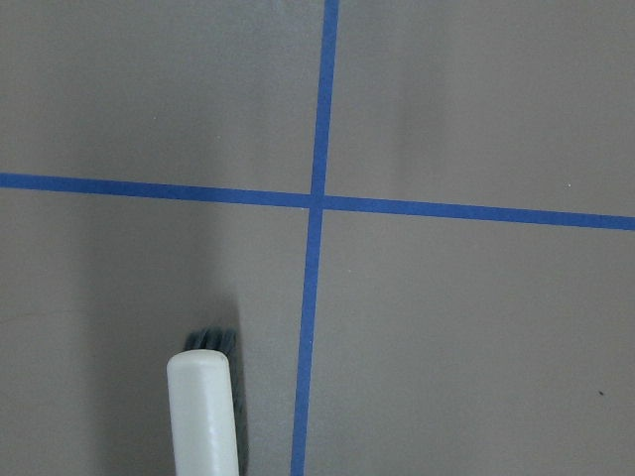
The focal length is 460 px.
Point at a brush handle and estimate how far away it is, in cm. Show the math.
Position in the image: (199, 384)
Edge pixels: (171, 416), (232, 411)
Span in pixels = sqrt((232 - 171)**2 + (416 - 411)**2) = 61 px
Actual span ~ 3.7 cm
Depth = focal length * actual span / span in pixels = 460 * 3.7 / 61 = 27.9 cm
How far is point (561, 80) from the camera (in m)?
0.34
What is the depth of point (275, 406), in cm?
34.1
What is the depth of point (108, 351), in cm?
33.0
